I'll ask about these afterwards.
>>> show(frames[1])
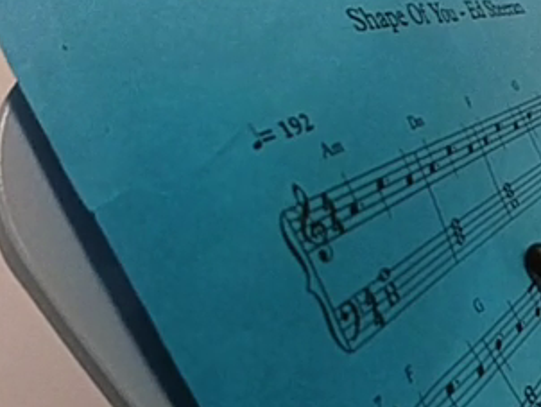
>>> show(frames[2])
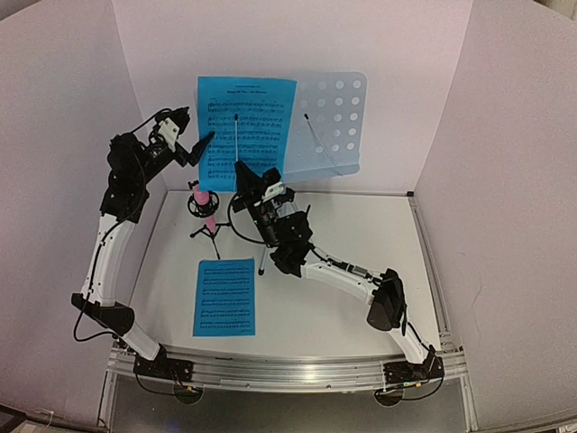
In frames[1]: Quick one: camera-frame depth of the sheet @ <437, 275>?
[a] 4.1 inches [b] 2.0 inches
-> a
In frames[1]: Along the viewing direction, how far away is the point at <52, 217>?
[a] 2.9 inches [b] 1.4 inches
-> a
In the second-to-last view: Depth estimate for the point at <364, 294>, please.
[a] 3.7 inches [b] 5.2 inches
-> a
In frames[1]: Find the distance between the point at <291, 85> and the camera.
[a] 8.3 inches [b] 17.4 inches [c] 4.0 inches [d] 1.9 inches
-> c
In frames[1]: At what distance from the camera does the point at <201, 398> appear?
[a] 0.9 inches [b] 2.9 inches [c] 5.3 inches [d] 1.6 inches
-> b
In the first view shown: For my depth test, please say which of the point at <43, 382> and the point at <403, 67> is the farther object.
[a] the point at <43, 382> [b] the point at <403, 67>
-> a
